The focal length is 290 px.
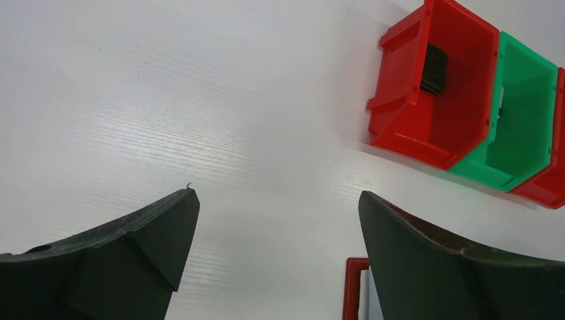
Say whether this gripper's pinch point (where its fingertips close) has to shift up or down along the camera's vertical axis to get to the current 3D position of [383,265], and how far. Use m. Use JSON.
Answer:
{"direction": "down", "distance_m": 0.023}

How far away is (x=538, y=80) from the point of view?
401 mm

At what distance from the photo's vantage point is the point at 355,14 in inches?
14.34

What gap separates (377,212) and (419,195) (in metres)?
0.305

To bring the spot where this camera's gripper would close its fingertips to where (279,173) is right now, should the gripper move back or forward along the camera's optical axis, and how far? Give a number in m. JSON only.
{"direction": "forward", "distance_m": 0.166}

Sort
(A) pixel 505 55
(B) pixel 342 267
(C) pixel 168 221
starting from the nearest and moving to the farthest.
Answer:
(C) pixel 168 221, (B) pixel 342 267, (A) pixel 505 55

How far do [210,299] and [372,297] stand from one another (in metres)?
0.186

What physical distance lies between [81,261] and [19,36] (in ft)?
0.905

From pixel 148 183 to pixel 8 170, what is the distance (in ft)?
0.341

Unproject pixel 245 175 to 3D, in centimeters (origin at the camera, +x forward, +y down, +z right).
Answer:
(30.1, 1.2, -4.3)

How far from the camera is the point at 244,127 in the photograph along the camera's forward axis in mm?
304

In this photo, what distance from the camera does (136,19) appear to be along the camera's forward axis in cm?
27.1

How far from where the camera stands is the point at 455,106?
1.220 feet

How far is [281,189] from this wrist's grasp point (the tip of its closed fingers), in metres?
0.166

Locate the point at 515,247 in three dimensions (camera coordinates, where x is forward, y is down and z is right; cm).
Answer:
(45.5, 13.4, 36.5)

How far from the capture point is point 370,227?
0.128 meters

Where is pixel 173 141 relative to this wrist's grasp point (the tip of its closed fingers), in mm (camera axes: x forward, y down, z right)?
(128, -38, -104)

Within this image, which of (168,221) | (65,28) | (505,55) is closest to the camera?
(168,221)

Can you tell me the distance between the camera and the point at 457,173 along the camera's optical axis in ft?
1.224

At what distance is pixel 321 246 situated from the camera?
329 mm

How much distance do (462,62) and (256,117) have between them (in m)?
0.289

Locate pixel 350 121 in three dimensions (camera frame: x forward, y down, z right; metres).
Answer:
(0.352, -0.052, 0.078)

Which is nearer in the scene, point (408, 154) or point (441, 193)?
point (408, 154)

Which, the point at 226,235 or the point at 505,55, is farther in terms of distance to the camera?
the point at 505,55

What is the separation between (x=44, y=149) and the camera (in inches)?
9.43

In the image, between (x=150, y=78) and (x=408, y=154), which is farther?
(x=408, y=154)

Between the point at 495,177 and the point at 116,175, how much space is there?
451 millimetres
